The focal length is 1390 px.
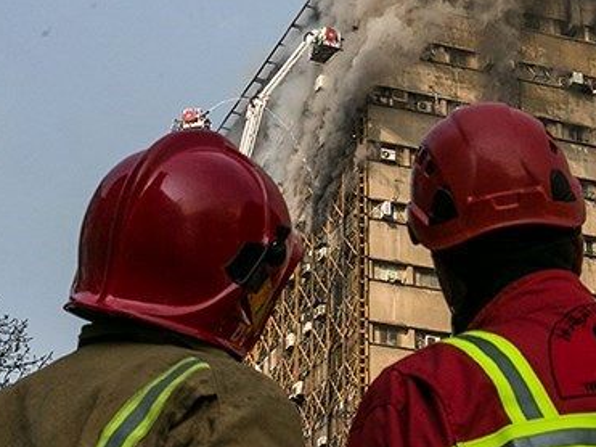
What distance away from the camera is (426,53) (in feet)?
153

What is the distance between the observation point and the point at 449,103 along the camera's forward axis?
46222 millimetres

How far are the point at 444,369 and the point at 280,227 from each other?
0.46 meters

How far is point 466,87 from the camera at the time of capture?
46555 millimetres

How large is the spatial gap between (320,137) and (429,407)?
44.8 meters

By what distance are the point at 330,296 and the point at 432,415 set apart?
41.8m

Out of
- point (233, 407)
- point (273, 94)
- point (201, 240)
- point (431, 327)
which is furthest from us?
point (273, 94)

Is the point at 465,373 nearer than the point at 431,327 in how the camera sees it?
Yes

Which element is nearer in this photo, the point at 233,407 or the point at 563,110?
the point at 233,407

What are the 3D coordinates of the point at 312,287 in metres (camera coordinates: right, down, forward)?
(0.48, 2.06, 45.54)

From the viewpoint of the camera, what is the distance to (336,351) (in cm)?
4294

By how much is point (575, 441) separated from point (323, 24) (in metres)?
48.1

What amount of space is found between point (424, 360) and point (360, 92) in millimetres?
42969

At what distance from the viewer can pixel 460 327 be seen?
2991mm

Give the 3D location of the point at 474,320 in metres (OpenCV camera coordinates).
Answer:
(0.36, 0.20, 2.86)

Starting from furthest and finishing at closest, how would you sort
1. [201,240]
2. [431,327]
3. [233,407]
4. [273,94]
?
[273,94] > [431,327] > [201,240] > [233,407]

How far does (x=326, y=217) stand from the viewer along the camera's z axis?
4623 cm

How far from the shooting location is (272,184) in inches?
110

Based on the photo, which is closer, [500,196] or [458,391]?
[458,391]

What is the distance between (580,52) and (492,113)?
47.4 metres

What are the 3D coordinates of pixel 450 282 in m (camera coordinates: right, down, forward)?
(0.34, 0.13, 3.06)

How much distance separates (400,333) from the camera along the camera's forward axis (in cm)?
4147

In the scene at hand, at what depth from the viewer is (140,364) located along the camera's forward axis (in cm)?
232
